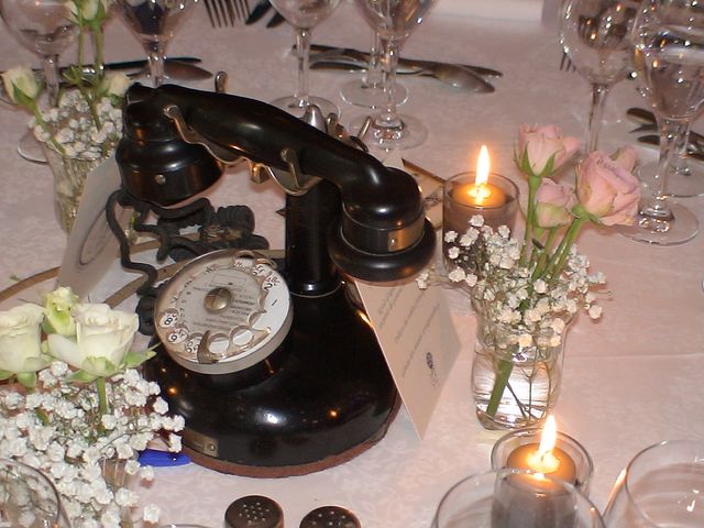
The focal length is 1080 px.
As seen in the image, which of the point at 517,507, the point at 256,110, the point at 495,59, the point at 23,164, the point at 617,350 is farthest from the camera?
the point at 495,59

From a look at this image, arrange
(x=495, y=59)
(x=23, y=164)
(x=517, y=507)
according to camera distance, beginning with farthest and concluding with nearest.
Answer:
1. (x=495, y=59)
2. (x=23, y=164)
3. (x=517, y=507)

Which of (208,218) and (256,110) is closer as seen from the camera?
(256,110)

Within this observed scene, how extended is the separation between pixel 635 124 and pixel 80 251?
0.77 metres

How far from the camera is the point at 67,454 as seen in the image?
0.66m

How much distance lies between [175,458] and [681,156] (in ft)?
2.56

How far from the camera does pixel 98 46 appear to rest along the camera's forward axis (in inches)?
43.4

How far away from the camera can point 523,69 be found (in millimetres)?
1546

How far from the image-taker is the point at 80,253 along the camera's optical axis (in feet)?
3.33

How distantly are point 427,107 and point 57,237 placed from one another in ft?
1.75

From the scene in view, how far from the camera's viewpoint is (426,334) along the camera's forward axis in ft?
3.19

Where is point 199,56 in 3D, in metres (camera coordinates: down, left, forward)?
(-0.30, 0.22, 1.56)

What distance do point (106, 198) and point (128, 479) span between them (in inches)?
11.6

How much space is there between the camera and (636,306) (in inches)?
43.9

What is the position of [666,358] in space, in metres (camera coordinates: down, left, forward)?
(0.09, -0.30, 1.04)

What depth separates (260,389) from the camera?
2.90 ft

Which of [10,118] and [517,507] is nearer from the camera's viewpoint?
[517,507]

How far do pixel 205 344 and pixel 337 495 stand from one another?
163 millimetres

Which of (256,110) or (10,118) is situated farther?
(10,118)

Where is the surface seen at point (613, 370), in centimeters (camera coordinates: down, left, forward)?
(10, -25, 103)

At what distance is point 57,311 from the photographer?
2.10 feet

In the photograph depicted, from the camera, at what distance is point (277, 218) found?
1229 mm

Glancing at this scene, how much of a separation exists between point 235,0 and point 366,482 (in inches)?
39.3
